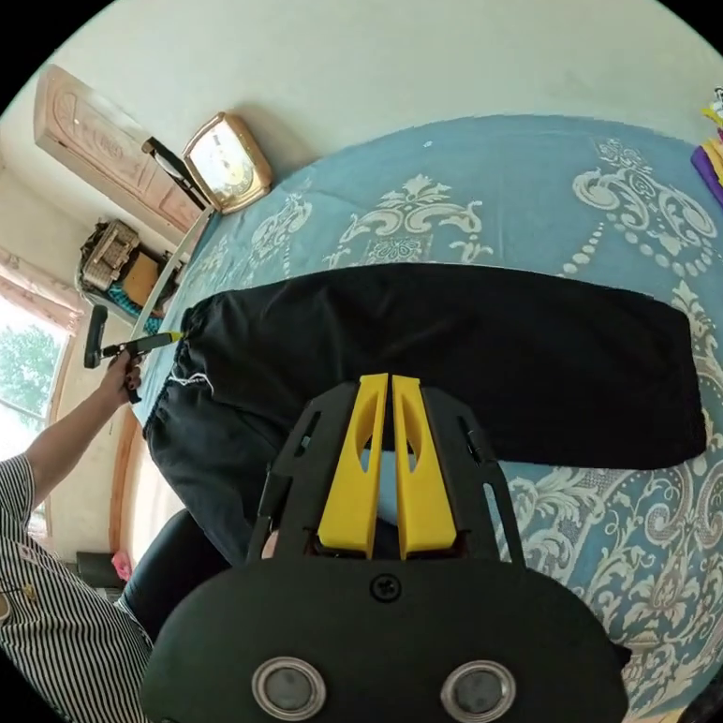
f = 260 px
**What's the range from the camera to the surface at column 544, row 180, in cm? Format: JSON**
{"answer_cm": 27.3}

**What's the range from the camera to the surface at column 557, row 447, in cm? Format: JSON**
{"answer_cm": 16.8}

**What's the range from the camera to the surface at column 370, row 155, in cm? Format: JSON**
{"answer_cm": 53.4}

**What's the range from the camera to the surface at column 565, row 529, in cm? Format: JSON**
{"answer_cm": 13.9}

**What's the range from the camera to the surface at column 298, row 166, in cm? Format: JSON**
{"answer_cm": 75.3}

**What's the range from the camera to the surface at column 458, row 251, in cm? Format: JSON**
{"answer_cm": 30.2}

**Could you estimate how far the surface at column 297, row 200 is from the camera, in cm? Format: JSON**
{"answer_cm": 61.9}

